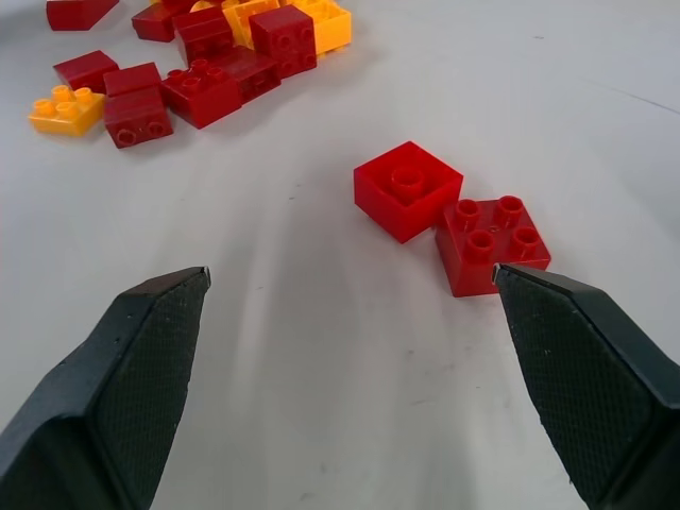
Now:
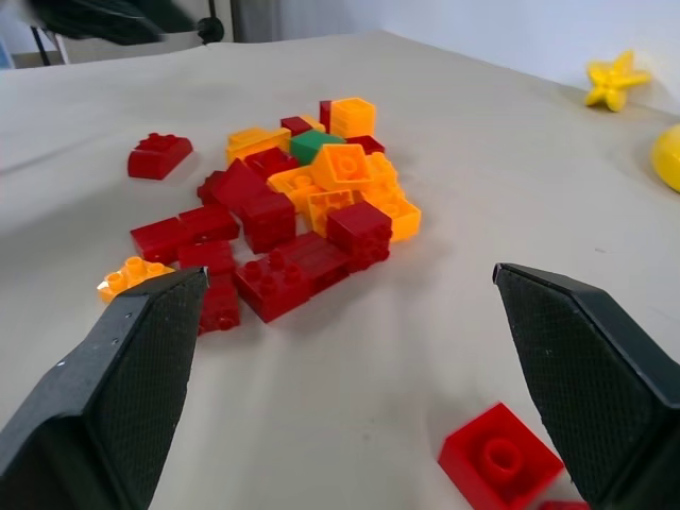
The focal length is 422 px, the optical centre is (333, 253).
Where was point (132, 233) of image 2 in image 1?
[55, 67]
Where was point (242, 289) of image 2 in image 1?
[170, 99]
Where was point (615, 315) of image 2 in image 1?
on the gripper
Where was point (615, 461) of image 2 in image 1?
on the gripper
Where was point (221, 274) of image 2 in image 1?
[147, 88]
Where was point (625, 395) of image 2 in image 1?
on the gripper
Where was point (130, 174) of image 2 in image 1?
[52, 28]
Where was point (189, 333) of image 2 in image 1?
on the gripper
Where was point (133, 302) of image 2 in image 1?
on the gripper
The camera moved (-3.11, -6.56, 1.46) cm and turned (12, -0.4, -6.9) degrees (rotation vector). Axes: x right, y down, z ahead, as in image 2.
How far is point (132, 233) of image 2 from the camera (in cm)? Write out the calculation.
Same point in image 1: (55, 67)
Lens distortion: small
With the camera's turn undone = (55, 67) rotated by (-12, 0.4, 6.9) degrees = (96, 137)
Parallax in y = 137 − 233 = -96 px
Pixels from centre = 137 − 253 = -116 px
Depth = (focal length × move down − pixels from centre × move ahead) / parallax = (422 × (-6.56) − (-116) × 1.46) / (-96) = (-2768.32 − (-169.36)) / (-96) = -2598.96 / (-96) = 27.1 cm
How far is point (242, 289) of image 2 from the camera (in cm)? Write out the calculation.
Same point in image 1: (170, 99)
Lens distortion: small
With the camera's turn undone = (170, 99) rotated by (-12, 0.4, 6.9) degrees = (196, 177)
Parallax in y = 177 − 289 = -112 px
Pixels from centre = 177 − 253 = -76 px
Depth = (focal length × move down − pixels from centre × move ahead) / parallax = (422 × (-6.56) − (-76) × 1.46) / (-112) = (-2768.32 − (-110.96)) / (-112) = -2657.36 / (-112) = 23.7 cm
